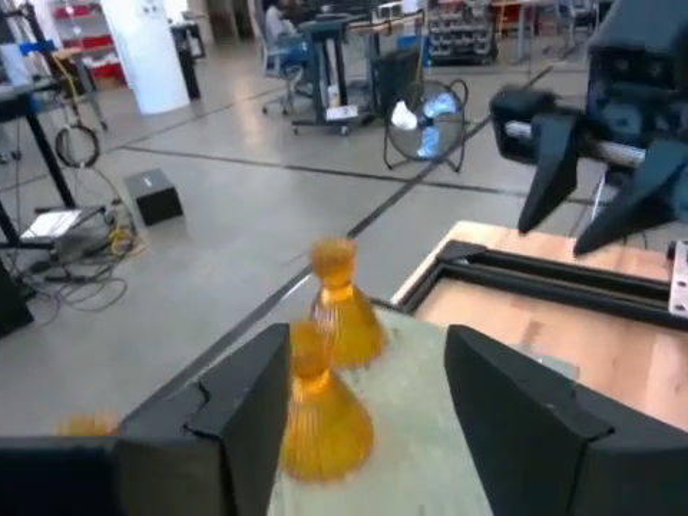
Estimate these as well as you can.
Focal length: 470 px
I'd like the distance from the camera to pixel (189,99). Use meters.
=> Depth: 5.737 m.
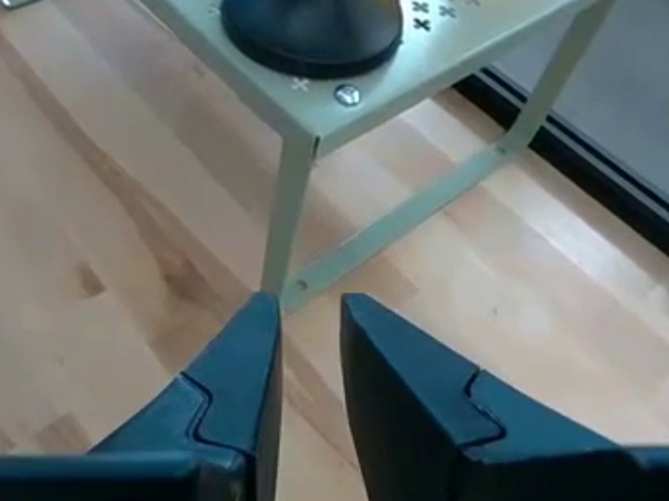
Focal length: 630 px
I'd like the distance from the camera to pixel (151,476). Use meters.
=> Depth: 0.034 m.
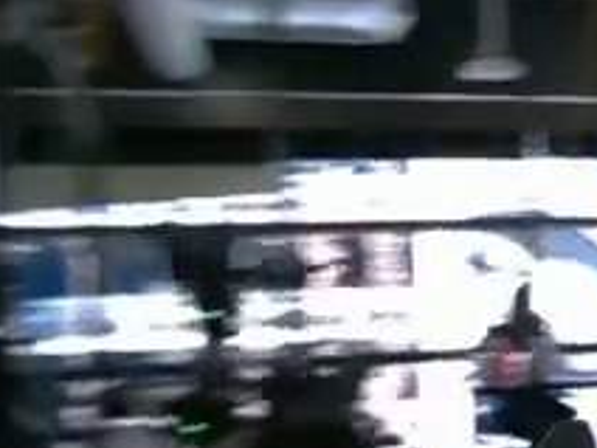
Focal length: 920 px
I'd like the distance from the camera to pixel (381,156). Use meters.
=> Depth: 4.074 m.
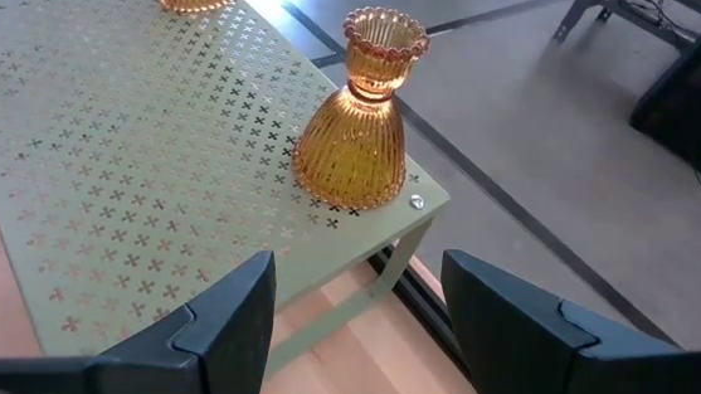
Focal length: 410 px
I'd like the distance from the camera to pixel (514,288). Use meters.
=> Depth: 0.082 m.
